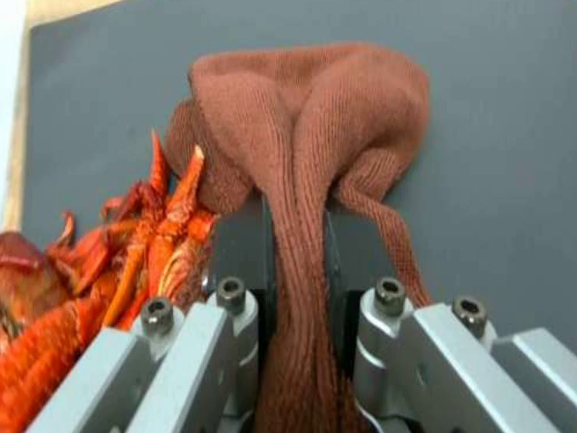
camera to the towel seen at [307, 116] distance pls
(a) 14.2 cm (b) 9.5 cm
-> a
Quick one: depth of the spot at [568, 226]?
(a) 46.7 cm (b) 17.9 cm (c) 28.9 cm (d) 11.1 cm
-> b
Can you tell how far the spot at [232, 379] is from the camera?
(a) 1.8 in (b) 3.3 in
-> b
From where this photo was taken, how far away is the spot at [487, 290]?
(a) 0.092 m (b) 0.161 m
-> b
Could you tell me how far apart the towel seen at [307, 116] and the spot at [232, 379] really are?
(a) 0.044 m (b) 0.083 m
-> b
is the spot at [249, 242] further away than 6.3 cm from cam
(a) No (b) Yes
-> b
